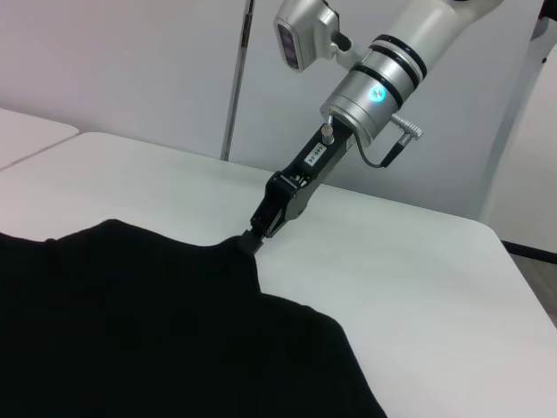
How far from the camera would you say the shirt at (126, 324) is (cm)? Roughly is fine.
37 cm
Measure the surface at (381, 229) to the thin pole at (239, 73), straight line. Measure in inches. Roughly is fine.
11 in
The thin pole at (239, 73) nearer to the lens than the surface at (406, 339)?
no
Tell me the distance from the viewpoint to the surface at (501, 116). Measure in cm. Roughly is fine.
72 cm
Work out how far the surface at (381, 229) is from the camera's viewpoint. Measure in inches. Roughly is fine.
25 in
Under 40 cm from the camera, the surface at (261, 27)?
no
